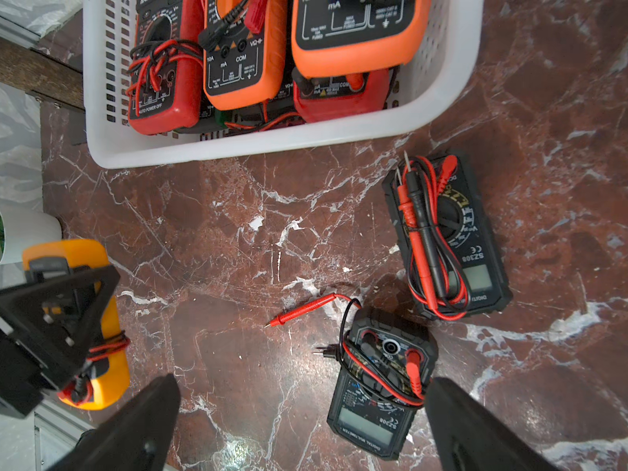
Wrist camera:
The white basket at (111,138), relative to the gripper: left side or right side?
left
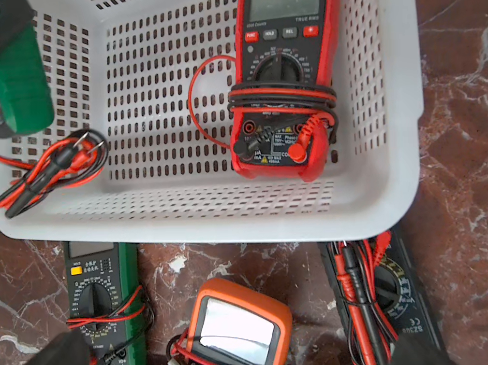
The red multimeter at (281,97), relative to the gripper: left side or right side?
right
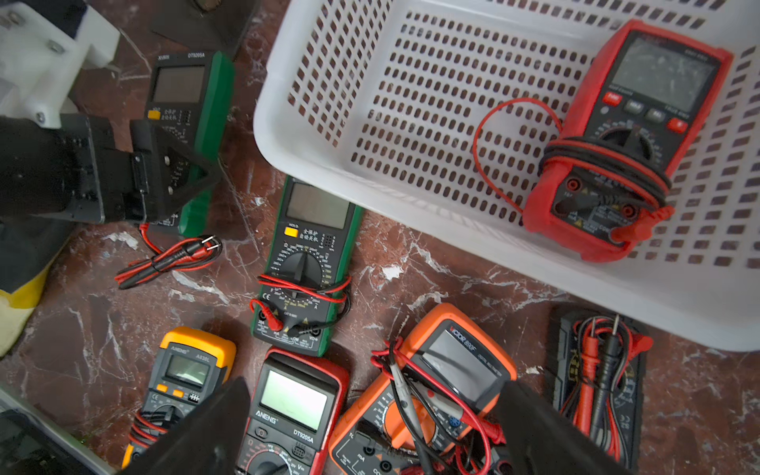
The white perforated basket at (389,76), relative to the gripper: left side or right side?
right
